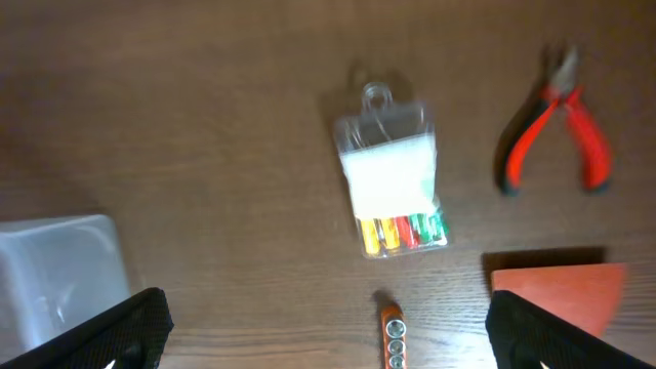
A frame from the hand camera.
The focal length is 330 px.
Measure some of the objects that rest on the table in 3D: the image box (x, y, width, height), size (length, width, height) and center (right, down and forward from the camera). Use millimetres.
1. clear plastic fuse pack: [335, 83, 113, 175], [130, 65, 38], [46, -8, 249] mm

